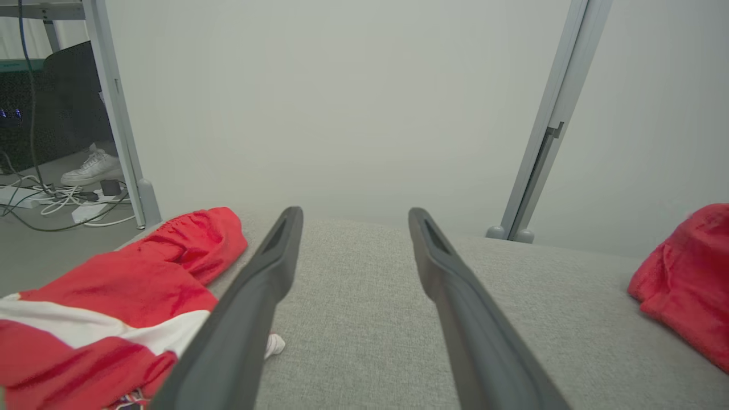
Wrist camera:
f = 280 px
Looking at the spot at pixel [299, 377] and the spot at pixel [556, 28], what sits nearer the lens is the spot at pixel [299, 377].
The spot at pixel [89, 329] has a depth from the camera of 19 cm.
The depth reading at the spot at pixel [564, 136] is 59 cm.
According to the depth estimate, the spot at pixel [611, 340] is 24 cm from the camera.
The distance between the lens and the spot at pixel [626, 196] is 62 cm.
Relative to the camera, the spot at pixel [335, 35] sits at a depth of 57 cm.
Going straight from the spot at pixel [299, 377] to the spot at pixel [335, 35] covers 59 cm.
